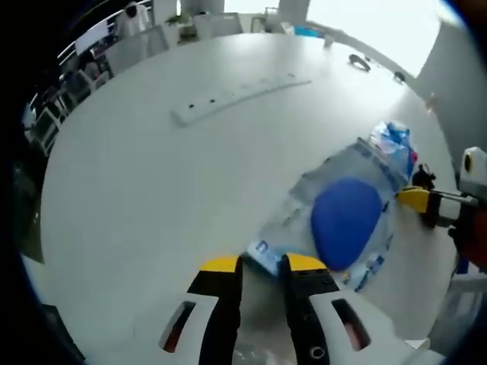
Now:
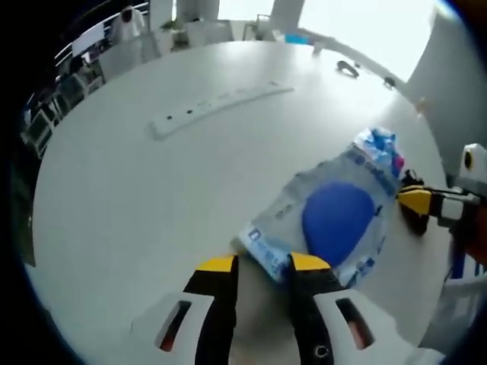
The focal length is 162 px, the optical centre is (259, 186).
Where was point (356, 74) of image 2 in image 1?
[368, 68]
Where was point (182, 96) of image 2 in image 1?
[194, 89]
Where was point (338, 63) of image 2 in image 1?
[350, 57]
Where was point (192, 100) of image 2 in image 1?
[209, 91]
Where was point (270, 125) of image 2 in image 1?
[285, 118]
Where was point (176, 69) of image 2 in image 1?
[187, 61]
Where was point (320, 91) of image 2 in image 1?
[333, 85]
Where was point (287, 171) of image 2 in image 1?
[302, 164]
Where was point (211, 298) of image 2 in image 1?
on the gripper
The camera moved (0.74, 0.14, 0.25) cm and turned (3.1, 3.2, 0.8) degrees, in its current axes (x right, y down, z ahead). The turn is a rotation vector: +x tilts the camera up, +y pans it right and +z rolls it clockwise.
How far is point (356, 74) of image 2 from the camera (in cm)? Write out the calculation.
Same point in image 1: (368, 68)
Lens distortion: too large to triangulate
Depth by eye ≈ 55.5 cm
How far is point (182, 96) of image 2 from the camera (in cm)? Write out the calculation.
Same point in image 1: (194, 89)
Lens distortion: too large to triangulate
Depth by eye ≈ 24.7 cm
